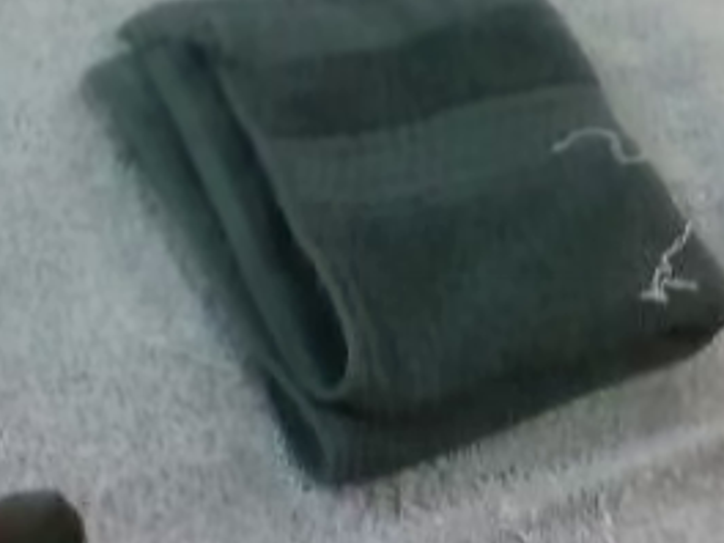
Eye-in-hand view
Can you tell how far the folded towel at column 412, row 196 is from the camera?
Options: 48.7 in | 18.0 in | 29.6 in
18.0 in
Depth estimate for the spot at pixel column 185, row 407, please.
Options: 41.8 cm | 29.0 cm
41.8 cm
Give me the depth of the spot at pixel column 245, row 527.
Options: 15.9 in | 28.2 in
15.9 in
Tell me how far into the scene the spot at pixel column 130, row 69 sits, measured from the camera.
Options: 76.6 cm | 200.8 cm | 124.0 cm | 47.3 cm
47.3 cm
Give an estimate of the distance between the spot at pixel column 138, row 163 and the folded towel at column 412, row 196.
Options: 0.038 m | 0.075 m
0.075 m
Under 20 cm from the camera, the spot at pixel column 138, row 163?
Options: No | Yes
No
